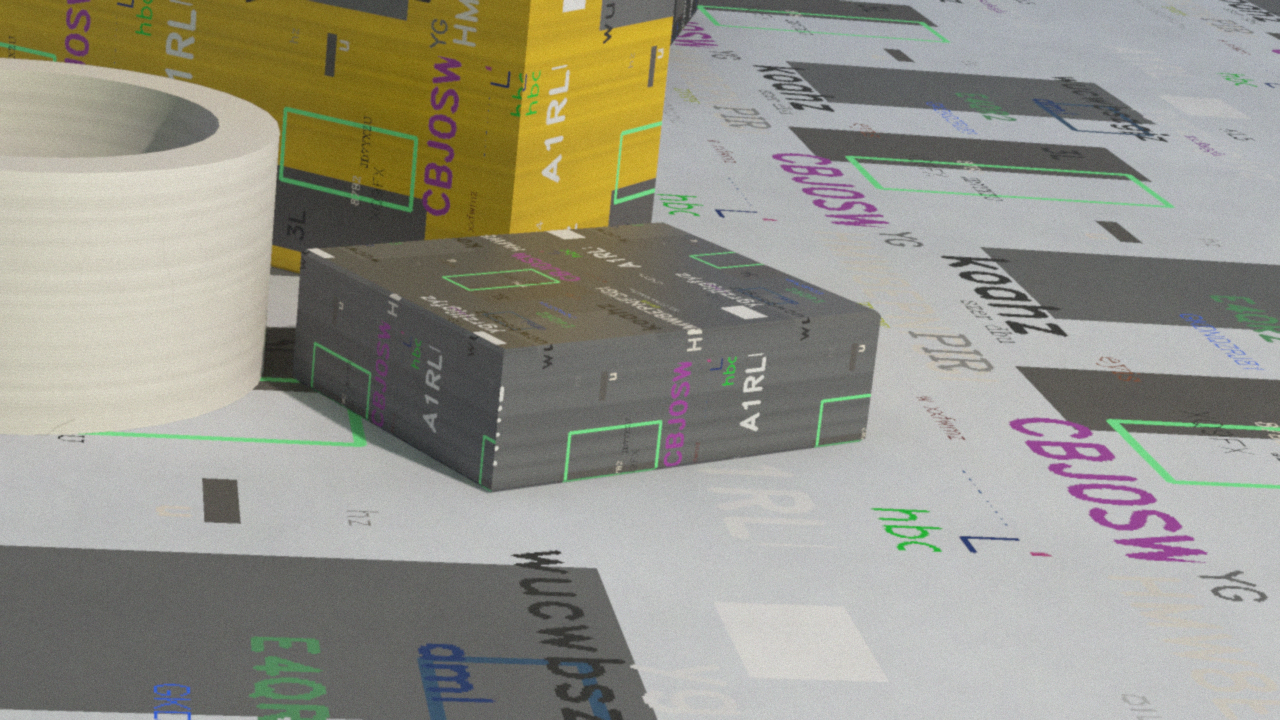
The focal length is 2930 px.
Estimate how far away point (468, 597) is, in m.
0.467
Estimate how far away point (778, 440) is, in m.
0.554
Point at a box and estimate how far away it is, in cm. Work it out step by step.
Location: (582, 351)
Endpoints: (295, 378), (878, 334)
Span in the image = sqrt((878 - 295)^2 + (378 - 334)^2) = 585 px
True span: about 11.3 cm
Depth = focal length * true span / span in the image = 2930 * 11.3 / 585 = 56.6 cm
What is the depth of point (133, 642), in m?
0.436
